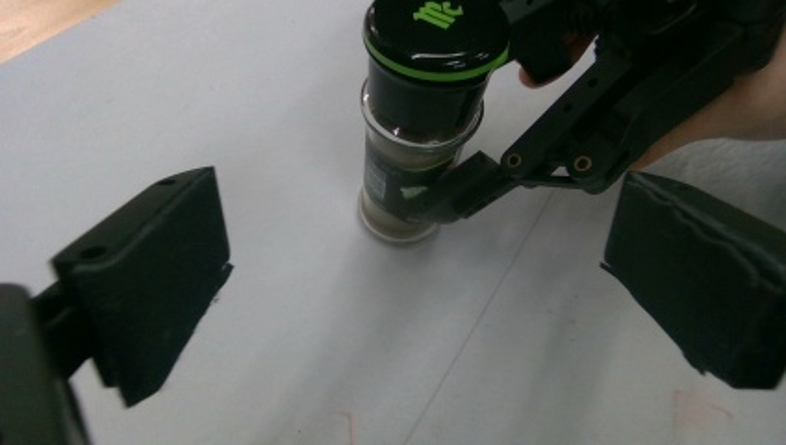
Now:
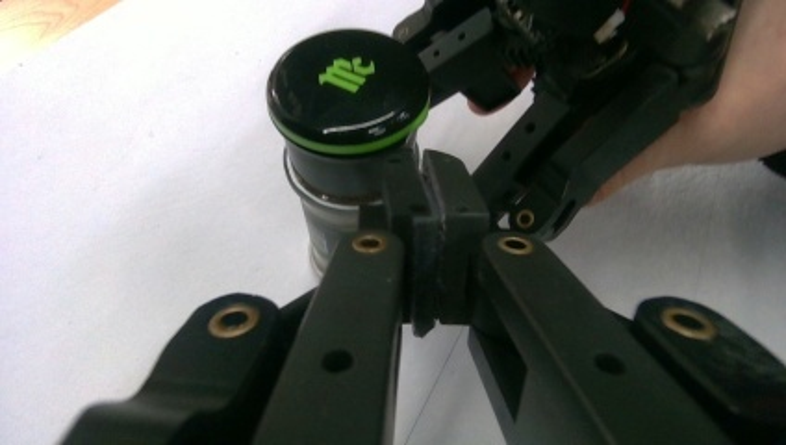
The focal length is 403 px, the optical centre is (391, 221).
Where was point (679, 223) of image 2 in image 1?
hidden
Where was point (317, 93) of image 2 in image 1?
[412, 26]
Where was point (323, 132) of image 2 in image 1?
[412, 57]
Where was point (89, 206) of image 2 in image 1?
[153, 148]
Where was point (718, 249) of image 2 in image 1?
hidden
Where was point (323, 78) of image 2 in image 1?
[417, 16]
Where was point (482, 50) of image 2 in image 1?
[549, 13]
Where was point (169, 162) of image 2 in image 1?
[228, 114]
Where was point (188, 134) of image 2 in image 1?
[246, 91]
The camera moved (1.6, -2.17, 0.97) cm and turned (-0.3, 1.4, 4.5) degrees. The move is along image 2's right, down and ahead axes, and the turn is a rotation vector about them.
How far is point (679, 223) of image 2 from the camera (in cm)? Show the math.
Same point in image 1: hidden, so can't triangulate
Depth by eye: about 21.1 cm
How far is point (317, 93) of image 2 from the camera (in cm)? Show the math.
Same point in image 1: (412, 26)
Lens distortion: small
Without the rotation = (412, 26) rotated by (0.3, -1.4, -4.5) degrees = (387, 23)
Disparity in x = 387 - 317 = 70 px
Pixels from centre = 387 - 391 = -4 px
Depth = (focal length * move right - pixels from centre * move ahead) / disparity = (403 * 1.6 - (-4) * 0.97) / 70 = (644.8 - (-3.88)) / 70 = 648.68 / 70 = 9.3 cm
